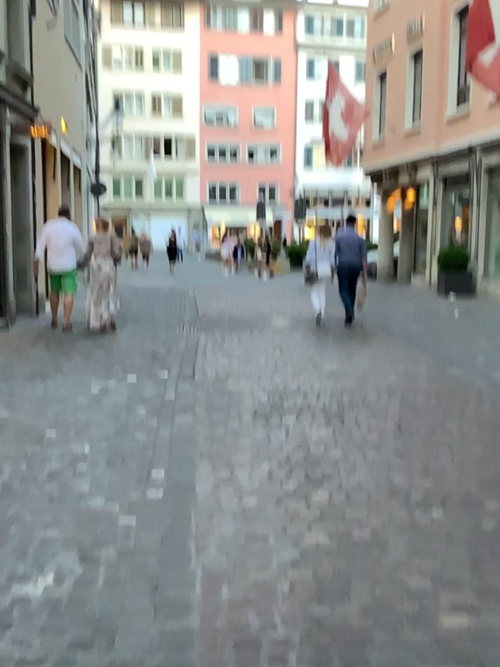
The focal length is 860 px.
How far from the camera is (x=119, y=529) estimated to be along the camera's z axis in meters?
3.89

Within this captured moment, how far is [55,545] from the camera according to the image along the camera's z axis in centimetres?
368

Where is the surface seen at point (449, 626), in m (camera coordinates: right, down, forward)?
(0.67, 0.99, 2.92)

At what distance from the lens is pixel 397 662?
8.77ft

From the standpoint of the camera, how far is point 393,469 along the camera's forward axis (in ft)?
14.2

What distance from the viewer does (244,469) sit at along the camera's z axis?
4.48m

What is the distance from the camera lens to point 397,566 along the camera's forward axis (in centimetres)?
334

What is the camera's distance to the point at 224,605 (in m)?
3.05

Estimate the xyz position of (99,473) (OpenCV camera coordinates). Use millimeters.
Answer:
(-829, 772, 4688)

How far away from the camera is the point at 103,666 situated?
2645 mm

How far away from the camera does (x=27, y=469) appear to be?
478 cm

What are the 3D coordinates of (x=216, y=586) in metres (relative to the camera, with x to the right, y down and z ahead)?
(-0.13, 0.94, 3.19)
